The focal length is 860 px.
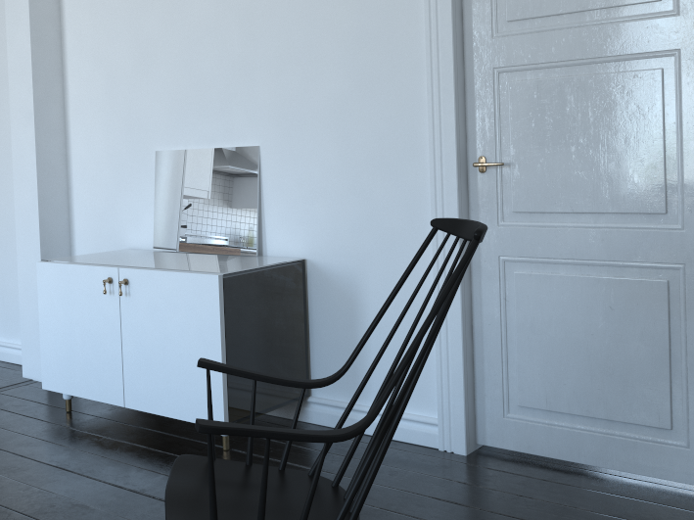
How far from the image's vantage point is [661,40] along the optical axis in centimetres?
289

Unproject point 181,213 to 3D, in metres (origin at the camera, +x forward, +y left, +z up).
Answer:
(4.21, 0.81, 0.23)

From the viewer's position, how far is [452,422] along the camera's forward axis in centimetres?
346

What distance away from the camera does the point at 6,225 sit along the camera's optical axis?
5153mm

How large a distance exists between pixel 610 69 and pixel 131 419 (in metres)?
2.58

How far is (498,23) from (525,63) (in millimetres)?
191

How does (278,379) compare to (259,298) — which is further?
(259,298)

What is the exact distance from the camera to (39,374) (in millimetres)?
4759

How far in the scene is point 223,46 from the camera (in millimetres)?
3968

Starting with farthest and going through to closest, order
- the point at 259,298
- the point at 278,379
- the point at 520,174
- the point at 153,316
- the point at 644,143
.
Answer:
1. the point at 259,298
2. the point at 153,316
3. the point at 520,174
4. the point at 644,143
5. the point at 278,379

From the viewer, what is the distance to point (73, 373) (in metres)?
3.98

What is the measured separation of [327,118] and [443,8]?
0.71m

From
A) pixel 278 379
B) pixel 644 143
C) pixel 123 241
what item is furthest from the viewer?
pixel 123 241

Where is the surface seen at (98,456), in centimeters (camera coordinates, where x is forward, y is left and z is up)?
(353, 101, -79)

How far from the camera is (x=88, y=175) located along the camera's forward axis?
4.65 m

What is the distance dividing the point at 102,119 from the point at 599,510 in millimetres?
3098

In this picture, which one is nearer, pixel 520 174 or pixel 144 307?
pixel 520 174

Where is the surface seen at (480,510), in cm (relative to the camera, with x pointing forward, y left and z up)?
(292, -43, -82)

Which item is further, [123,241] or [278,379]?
[123,241]

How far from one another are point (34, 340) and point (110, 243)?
715 mm

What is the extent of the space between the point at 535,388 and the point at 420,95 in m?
1.21

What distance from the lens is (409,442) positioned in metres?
3.59

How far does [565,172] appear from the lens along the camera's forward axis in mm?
3144
